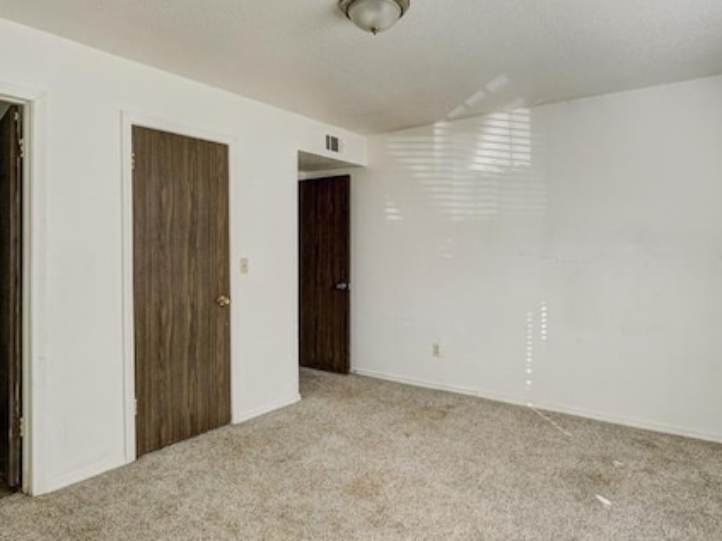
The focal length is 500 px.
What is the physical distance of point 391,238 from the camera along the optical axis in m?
4.89

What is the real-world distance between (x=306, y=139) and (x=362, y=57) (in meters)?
1.45

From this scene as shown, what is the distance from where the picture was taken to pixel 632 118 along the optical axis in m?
3.58

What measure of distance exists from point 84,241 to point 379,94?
217 cm

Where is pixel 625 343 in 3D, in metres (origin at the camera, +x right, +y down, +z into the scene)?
(1.94, 0.53, 3.67)

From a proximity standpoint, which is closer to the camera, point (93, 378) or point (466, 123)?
point (93, 378)

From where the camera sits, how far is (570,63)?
3.05m

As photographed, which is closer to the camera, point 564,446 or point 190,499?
point 190,499

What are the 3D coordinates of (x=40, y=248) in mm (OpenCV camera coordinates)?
(-1673, -118, 2660)

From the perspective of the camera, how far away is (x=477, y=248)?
4.36 meters

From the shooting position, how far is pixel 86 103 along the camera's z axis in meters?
2.84

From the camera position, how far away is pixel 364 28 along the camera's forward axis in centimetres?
239

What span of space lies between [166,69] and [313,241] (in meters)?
2.50

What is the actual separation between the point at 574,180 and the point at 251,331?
273 centimetres

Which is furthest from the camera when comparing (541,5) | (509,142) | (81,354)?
(509,142)

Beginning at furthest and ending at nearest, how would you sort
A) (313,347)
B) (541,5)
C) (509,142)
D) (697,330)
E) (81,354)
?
1. (313,347)
2. (509,142)
3. (697,330)
4. (81,354)
5. (541,5)

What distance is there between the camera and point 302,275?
5.49 meters

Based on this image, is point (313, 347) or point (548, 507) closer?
point (548, 507)

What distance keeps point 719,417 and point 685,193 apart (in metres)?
1.51

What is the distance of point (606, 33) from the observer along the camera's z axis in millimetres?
2602

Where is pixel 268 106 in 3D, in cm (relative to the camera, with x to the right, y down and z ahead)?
(-72, -128, 394)

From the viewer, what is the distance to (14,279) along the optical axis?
271cm

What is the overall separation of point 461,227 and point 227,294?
208 centimetres
